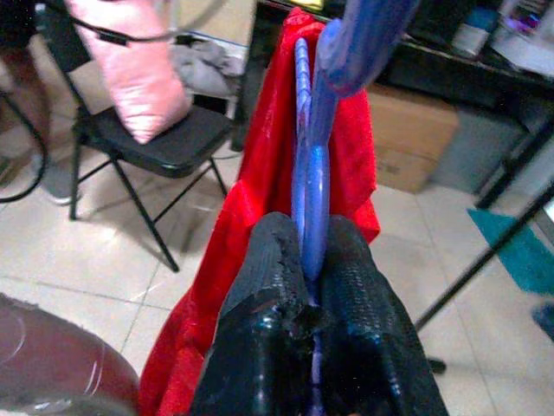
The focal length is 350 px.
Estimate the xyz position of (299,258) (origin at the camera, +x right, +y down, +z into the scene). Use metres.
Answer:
(0.005, 0.011, 0.069)

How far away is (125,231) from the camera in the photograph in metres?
1.158

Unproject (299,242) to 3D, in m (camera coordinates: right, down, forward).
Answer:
(0.005, 0.008, 0.074)

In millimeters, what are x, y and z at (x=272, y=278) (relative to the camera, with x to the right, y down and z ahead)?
(-1, 14, 63)

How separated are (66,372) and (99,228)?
884 millimetres

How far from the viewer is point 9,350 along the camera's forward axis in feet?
0.964

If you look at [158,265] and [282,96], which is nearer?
[282,96]

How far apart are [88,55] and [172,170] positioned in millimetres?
404

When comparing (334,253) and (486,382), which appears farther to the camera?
(486,382)

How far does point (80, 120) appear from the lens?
910 mm

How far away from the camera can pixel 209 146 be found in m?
1.004

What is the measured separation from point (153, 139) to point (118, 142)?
0.303 ft

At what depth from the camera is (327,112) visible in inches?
2.60

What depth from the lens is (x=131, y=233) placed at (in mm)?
1160

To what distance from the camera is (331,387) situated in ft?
0.201

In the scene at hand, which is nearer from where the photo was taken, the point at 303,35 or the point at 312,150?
the point at 312,150

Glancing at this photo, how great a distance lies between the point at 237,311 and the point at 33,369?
361 millimetres

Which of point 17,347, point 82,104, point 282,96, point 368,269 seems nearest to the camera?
point 368,269

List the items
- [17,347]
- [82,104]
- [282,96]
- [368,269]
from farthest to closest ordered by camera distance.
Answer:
[82,104] → [17,347] → [282,96] → [368,269]

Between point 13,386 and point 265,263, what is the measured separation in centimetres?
36.5

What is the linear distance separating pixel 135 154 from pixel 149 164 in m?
0.044

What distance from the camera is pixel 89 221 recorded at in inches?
45.57

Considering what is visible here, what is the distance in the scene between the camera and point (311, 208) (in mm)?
72
